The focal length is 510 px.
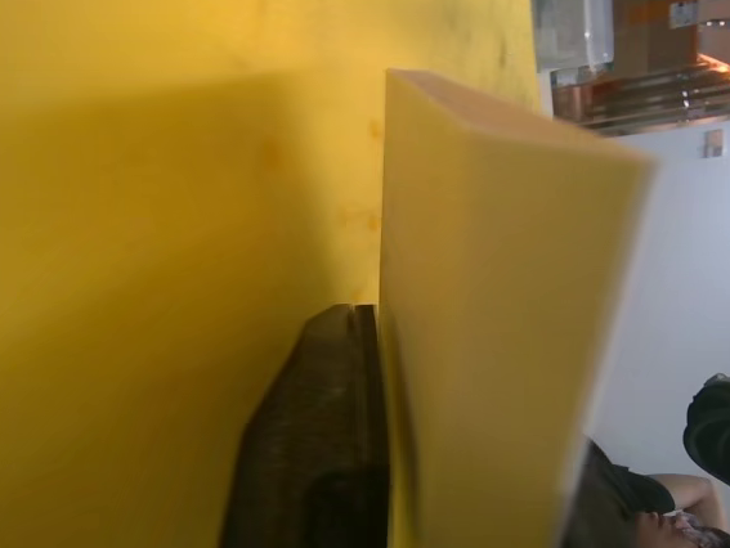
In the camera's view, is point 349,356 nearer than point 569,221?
No

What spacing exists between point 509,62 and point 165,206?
0.222 meters

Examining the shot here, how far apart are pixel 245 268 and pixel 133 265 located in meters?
0.019

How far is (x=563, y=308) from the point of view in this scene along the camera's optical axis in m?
0.042

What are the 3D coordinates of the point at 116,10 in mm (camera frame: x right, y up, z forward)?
(-29, 31, 59)

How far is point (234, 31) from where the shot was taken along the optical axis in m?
0.078

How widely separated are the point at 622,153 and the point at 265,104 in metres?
0.061

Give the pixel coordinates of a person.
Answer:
[661, 542]

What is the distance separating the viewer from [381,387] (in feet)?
0.215

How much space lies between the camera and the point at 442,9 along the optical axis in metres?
0.156

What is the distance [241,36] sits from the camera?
79mm

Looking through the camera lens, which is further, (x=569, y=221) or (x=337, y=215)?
(x=337, y=215)

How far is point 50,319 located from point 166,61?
37mm

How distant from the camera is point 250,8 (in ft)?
0.265

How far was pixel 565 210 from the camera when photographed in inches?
1.55

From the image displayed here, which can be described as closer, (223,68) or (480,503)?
(480,503)

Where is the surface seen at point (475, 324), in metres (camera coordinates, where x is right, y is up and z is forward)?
(0.010, -0.005, 0.046)

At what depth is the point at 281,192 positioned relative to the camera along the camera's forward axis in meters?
0.087
